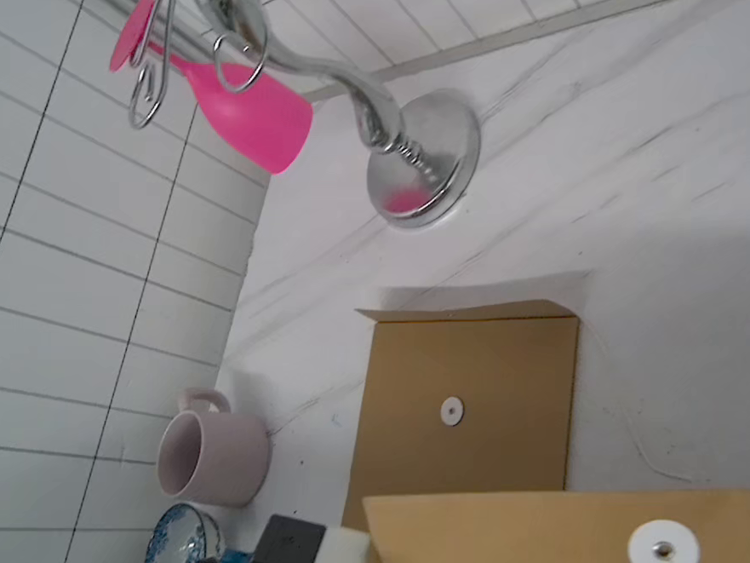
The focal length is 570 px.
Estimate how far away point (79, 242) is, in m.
0.719
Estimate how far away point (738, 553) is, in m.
0.195
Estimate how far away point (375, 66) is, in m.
0.771
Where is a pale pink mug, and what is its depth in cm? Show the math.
Position in the image: (214, 445)
Edge pixels: (162, 440), (268, 455)
Size in the image = √((268 - 162)² + (455 - 440)²) = 107 px
True size ≈ 12.7 cm
Depth = focal length × true size / size in the image = 570 × 12.7 / 107 = 67.7 cm
